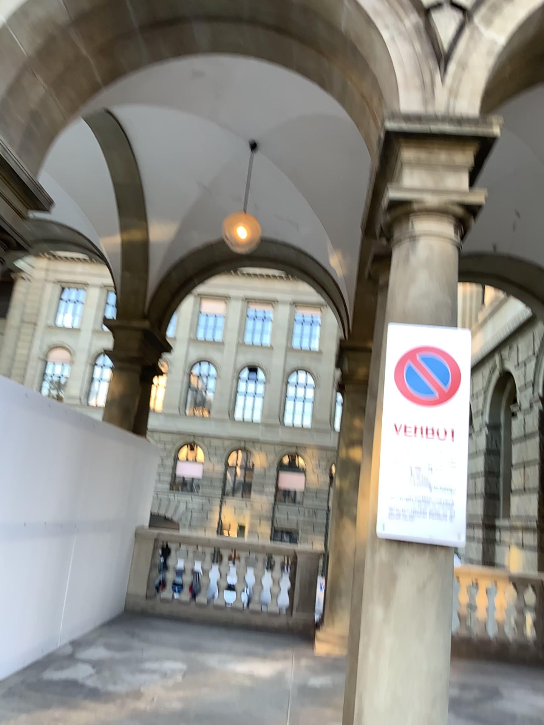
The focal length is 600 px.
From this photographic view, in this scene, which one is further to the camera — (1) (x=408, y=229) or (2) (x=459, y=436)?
(1) (x=408, y=229)

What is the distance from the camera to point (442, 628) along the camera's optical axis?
263 cm

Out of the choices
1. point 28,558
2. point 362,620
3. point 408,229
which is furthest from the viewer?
point 28,558

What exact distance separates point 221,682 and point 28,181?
420 cm

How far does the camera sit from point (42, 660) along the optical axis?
4.83 m

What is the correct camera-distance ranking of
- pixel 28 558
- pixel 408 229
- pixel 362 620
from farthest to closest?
pixel 28 558 > pixel 408 229 > pixel 362 620

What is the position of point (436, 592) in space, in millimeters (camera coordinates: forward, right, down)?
(2654, 727, 1044)

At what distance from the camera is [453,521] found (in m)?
2.74

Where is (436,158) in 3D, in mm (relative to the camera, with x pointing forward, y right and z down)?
(3238, 887, -1053)

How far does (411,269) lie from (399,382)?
2.08 feet

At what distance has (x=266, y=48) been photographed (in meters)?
4.29

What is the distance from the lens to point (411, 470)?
9.23 feet

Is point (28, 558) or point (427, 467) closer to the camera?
point (427, 467)

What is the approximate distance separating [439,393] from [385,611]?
3.38ft

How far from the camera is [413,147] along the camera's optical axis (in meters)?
3.31

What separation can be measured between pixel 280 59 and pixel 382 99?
41.4 inches

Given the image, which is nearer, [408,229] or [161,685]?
[408,229]

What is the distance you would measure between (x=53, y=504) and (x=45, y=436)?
610 mm

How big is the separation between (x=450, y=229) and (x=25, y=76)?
115 inches

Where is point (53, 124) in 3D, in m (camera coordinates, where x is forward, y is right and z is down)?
(4.46, -1.60, -1.70)

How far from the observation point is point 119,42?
4422 mm

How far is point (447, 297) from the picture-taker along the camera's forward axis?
123 inches

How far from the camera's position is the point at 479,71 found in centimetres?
339
